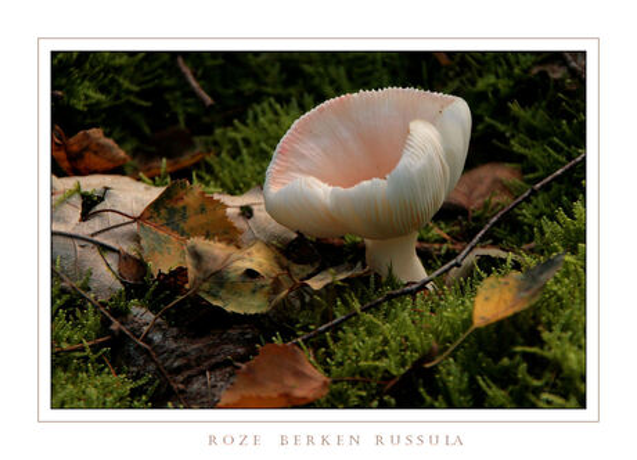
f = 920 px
[request] Let me check the distance from the twig at pixel (x=446, y=266) to the decaying leaf at pixel (x=93, y=227). Report lengths in meters.
[reply] 0.107 meters
[request] I need the actual distance from the point at (x=64, y=306) to the point at (x=393, y=276), not the on-screen one. Report lengths in meters.
[reply] 0.094 meters
[request] Which is farther away in this picture, the twig at pixel (x=446, y=266) or the point at (x=514, y=166)?
[reply] The point at (x=514, y=166)
[request] Which has more distance from the camera: the point at (x=269, y=78) or the point at (x=393, y=276)?
[reply] The point at (x=269, y=78)
[request] Is the gap between the camera and the decaying leaf at pixel (x=93, y=227) smaller than 0.6 meters?
[reply] Yes
